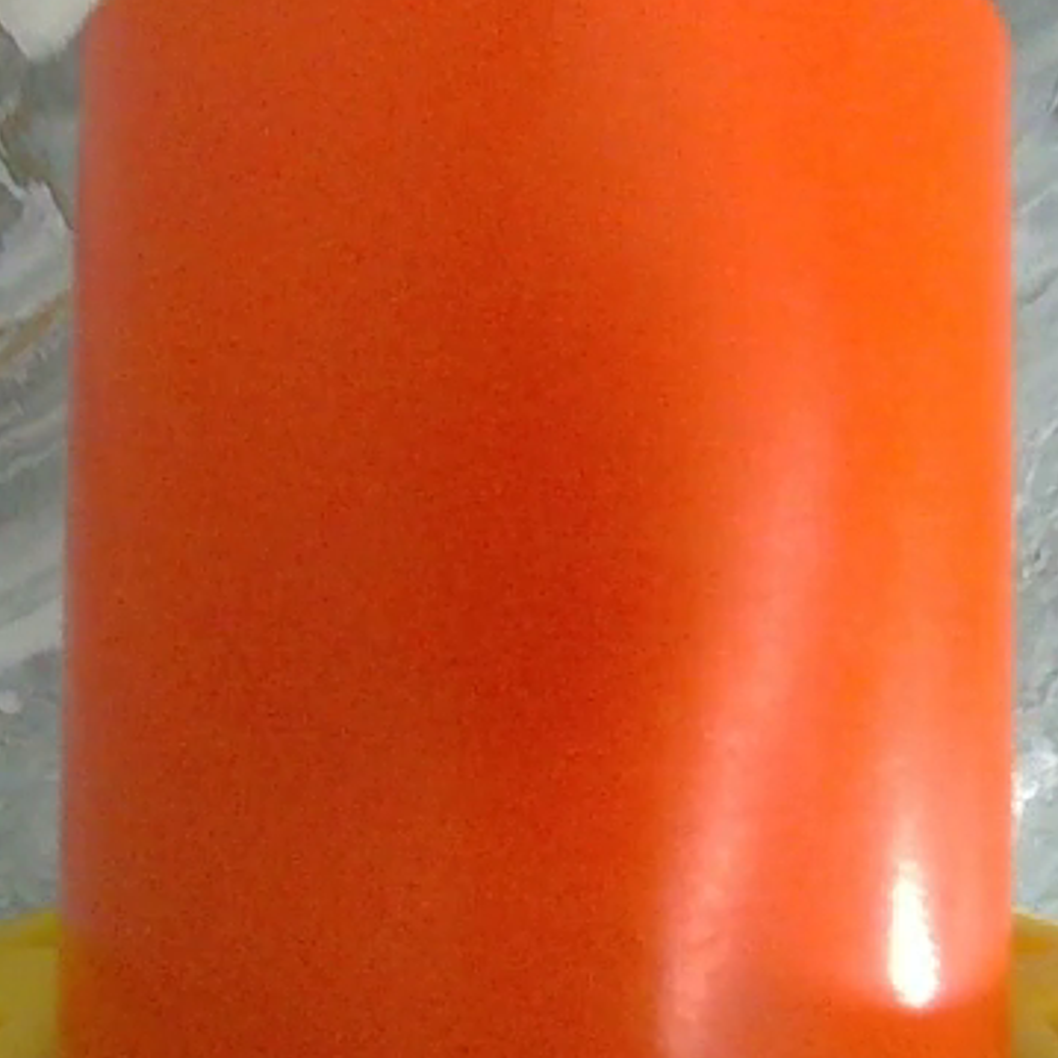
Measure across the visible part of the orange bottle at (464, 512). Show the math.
Actual span ≈ 5.2 cm
Endpoints: (72, 512), (1009, 512)
Apparent span = 1009 - 72 = 937 px
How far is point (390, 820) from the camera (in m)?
0.05
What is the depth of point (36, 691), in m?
0.13
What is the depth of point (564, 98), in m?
0.05
